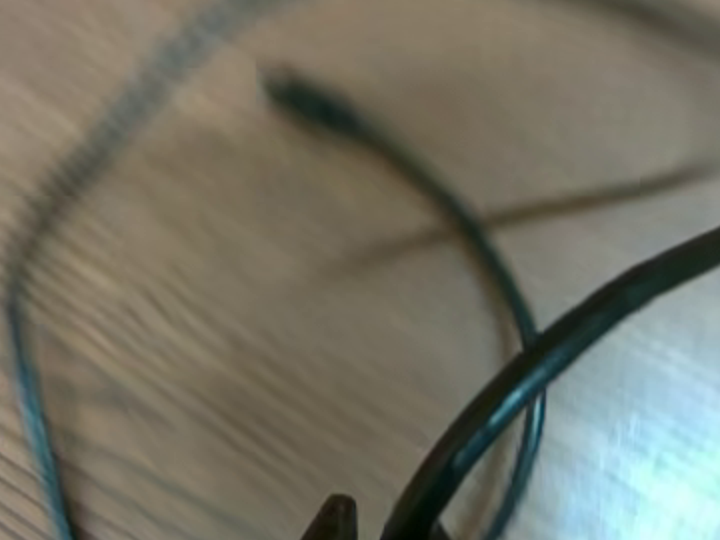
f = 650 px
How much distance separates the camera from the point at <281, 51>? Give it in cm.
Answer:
18.5 cm
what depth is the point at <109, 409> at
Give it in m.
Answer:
0.178 m
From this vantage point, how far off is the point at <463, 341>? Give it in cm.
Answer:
16.6 cm
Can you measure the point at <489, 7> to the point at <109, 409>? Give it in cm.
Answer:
15.1 cm
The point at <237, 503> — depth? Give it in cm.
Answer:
16.9 cm
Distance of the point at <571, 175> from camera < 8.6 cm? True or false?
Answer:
False
